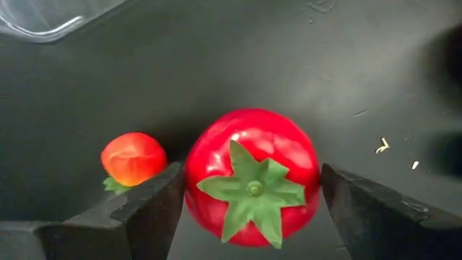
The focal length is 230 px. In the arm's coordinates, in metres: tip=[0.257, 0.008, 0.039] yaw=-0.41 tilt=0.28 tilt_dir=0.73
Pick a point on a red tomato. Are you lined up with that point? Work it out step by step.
Red tomato: at (252, 177)
Going straight down, the gripper lands at: (254, 173)
Gap right in the image ≈ -0.004 m
Gap up in the image ≈ 0.002 m
Image right, in the arm's axes = (cos(yaw), sin(yaw)) = (cos(-0.41), sin(-0.41)) = (0.917, -0.399)
Image up, in the arm's axes = (-sin(yaw), cos(yaw)) = (0.399, 0.917)
Move = gap right · image right + gap up · image up = -0.004 · (0.917, -0.399) + 0.002 · (0.399, 0.917) = (-0.003, 0.003) m
New position = tip + move = (0.257, 0.008) + (-0.003, 0.003) = (0.254, 0.011) m
Length of the move = √((-0.003)² + 0.003²) = 0.004 m
Lined up (within 0.02 m)? 0.004 < 0.02, so yes
